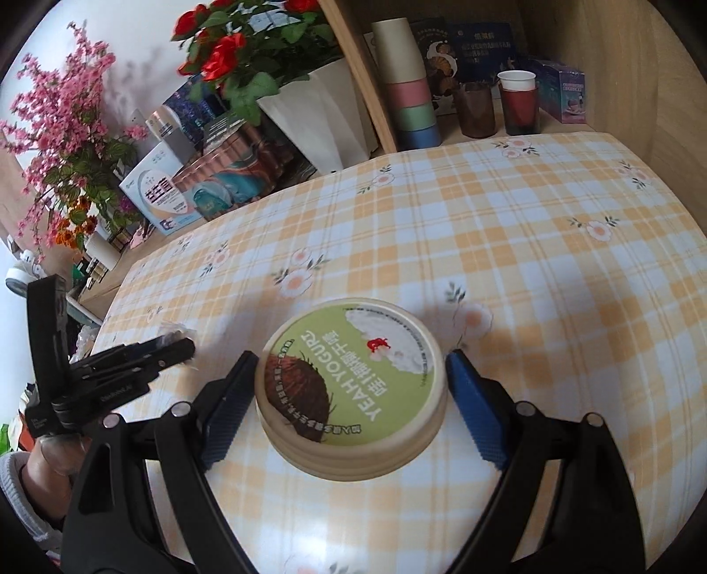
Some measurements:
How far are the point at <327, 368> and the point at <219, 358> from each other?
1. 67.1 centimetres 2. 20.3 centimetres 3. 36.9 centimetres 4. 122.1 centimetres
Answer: 2.
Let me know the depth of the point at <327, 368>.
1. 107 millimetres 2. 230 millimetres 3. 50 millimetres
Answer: 1.
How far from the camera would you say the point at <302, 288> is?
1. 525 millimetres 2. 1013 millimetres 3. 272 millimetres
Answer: 3.
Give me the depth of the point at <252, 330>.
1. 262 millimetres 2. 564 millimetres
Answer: 1.
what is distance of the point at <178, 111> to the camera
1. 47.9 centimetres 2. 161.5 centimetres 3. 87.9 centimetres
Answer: 1.
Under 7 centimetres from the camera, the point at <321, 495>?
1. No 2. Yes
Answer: 1.
